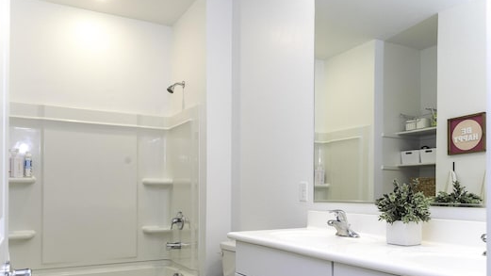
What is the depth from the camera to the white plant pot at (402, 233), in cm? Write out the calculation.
Edges: (386, 233), (422, 233)
Real span across the line of sight ≈ 15.1 cm
Span in pixels = 422 - 386 = 36 px
Focal length ≈ 380 px
Distance = focal length · real span / span in pixels = 380 · 15.1 / 36 = 159.4 cm
